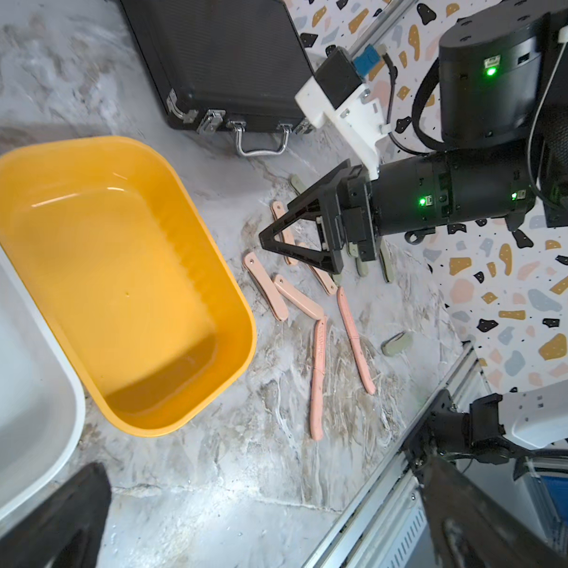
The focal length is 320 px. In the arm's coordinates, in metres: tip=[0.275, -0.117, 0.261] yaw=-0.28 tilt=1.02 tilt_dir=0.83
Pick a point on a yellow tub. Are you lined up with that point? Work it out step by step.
Yellow tub: at (89, 209)
Where the gripper would land if it went straight down: (100, 451)
Error right in the picture ≈ -0.052 m
Error up in the picture ≈ 0.211 m
Picture right, in the arm's axes = (cos(yaw), sin(yaw)) = (cos(-0.28), sin(-0.28)) = (0.961, -0.276)
Picture up, in the arm's axes = (-sin(yaw), cos(yaw)) = (0.276, 0.961)
Move = error right · picture right + error up · picture up = -0.052 · (0.961, -0.276) + 0.211 · (0.276, 0.961) = (0.008, 0.217) m
Target = tip + move = (0.275, -0.117) + (0.008, 0.217) = (0.283, 0.100) m
Length of the move = √(0.008² + 0.217²) = 0.217 m
Lined up (within 0.02 m)? 0.217 ≥ 0.02, so no
